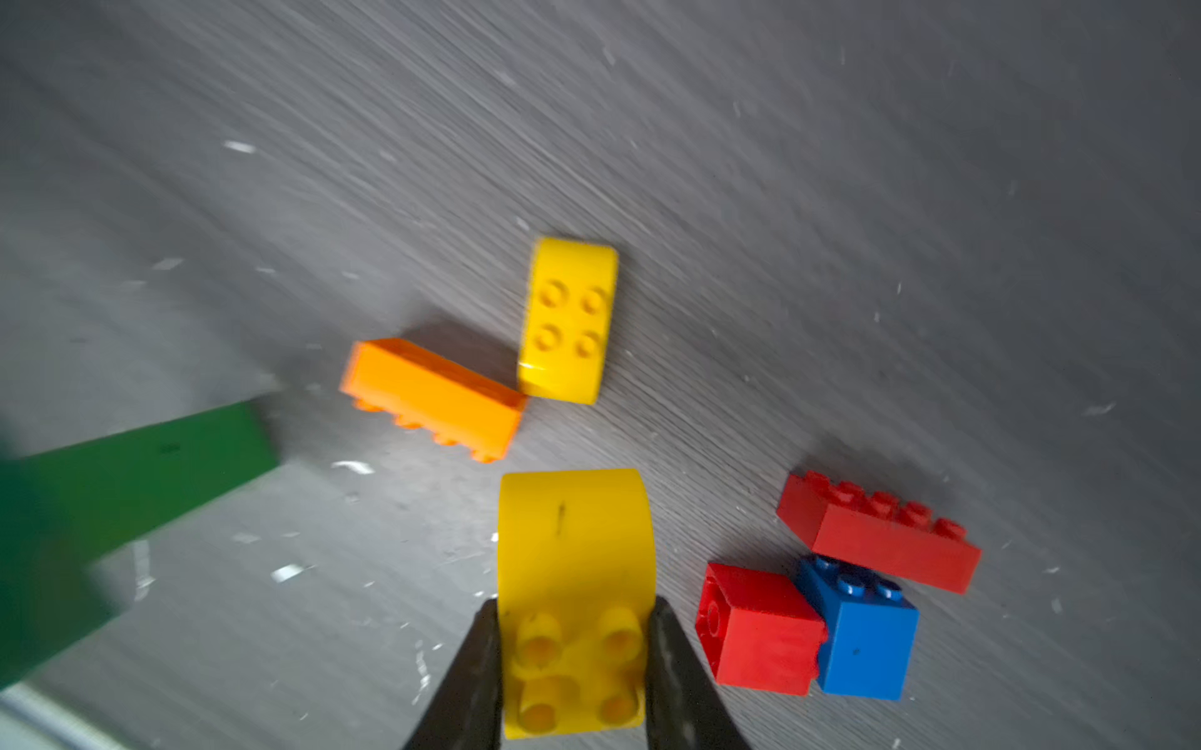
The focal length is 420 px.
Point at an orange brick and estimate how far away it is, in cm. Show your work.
Location: (402, 381)
Endpoints: (350, 359), (515, 433)
Apparent span = sqrt((515 - 350)**2 + (433 - 359)**2) = 181 px
Actual span ~ 6.5 cm
Depth = focal length * actual span / apparent span = 420 * 6.5 / 181 = 15.1 cm
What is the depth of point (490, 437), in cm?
15.6
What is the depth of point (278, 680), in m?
0.20
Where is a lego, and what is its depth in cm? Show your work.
Location: (577, 537)
Endpoints: (498, 606), (655, 600)
Apparent span = sqrt((655 - 498)**2 + (606 - 600)**2) = 157 px
Actual span ~ 3.1 cm
Depth = focal length * actual span / apparent span = 420 * 3.1 / 157 = 8.3 cm
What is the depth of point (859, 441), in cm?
18.7
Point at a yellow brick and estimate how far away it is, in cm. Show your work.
Location: (573, 274)
Endpoints: (527, 314), (608, 327)
Apparent span = sqrt((608 - 527)**2 + (327 - 314)**2) = 82 px
Actual span ~ 3.1 cm
Depth = focal length * actual span / apparent span = 420 * 3.1 / 82 = 15.9 cm
